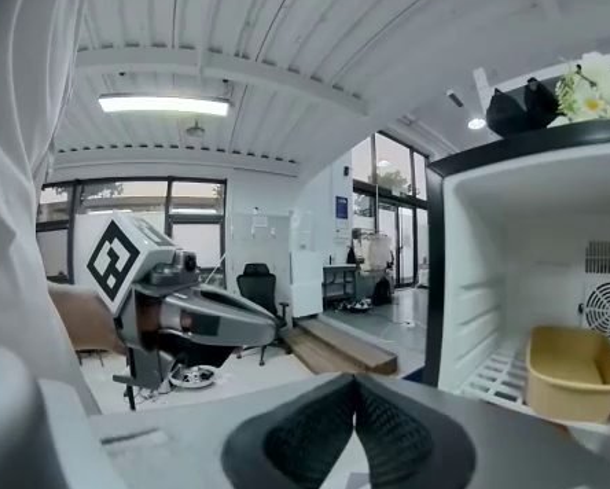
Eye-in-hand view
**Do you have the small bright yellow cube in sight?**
Nope

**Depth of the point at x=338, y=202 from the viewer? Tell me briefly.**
It's about 4.13 m away.

